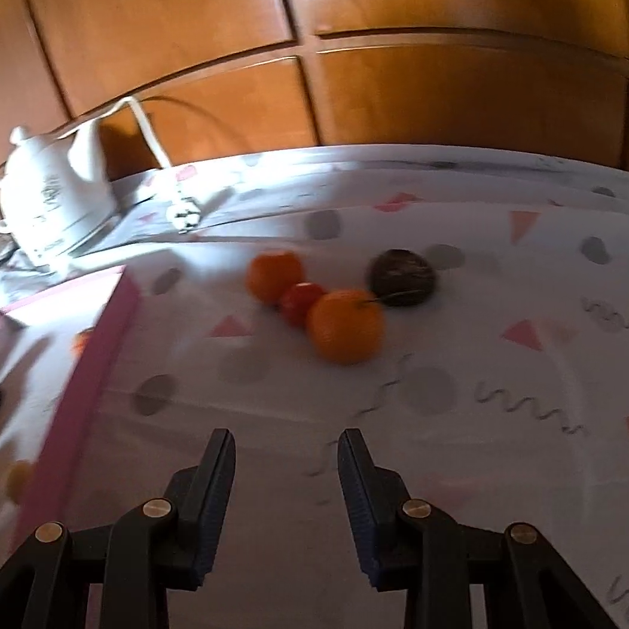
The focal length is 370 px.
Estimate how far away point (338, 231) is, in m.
0.280
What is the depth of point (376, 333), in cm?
18.8
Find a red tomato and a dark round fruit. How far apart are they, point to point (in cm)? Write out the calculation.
Red tomato: pixel (300, 301), depth ≈ 21.3 cm
Dark round fruit: pixel (403, 276), depth ≈ 21.5 cm
Difference across the image ≈ 6.5 cm
Depth difference = 21.5 - 21.3 = 0.2 cm
Straight-line distance = √(difference across the image² + depth difference²) = √(6.5² + 0.2²) = 6.5 cm
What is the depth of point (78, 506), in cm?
16.3
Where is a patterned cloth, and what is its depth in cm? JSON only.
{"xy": [563, 402], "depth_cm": 15.1}
